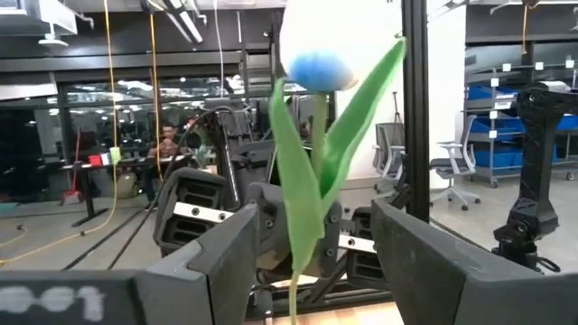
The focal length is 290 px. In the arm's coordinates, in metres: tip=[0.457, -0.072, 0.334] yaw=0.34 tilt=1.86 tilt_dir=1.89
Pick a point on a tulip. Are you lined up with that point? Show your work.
Tulip: pixel (311, 67)
Where the gripper would land if lowered straight down: (317, 216)
Offset right in the picture ~ 0.000 m
Offset up in the picture ~ -0.016 m (measured in the arm's xy plane; from this camera angle, the point appears above the landing spot)
Picture right, in the arm's axes = (cos(yaw), sin(yaw)) = (cos(0.34), sin(0.34)) = (0.943, 0.333)
Picture up, in the arm's axes = (-sin(yaw), cos(yaw)) = (-0.333, 0.943)
Move = offset right * picture right + offset up * picture up = 0.000 * (0.943, 0.333) + (-0.016) * (-0.333, 0.943) = (0.005, -0.015) m
Target = tip + move = (0.457, -0.072) + (0.005, -0.015) = (0.462, -0.087) m
Distance to move = sqrt(0.005**2 + (-0.015)**2) = 0.016 m
Lined up (within 0.02 m)? 0.016 < 0.02, so yes
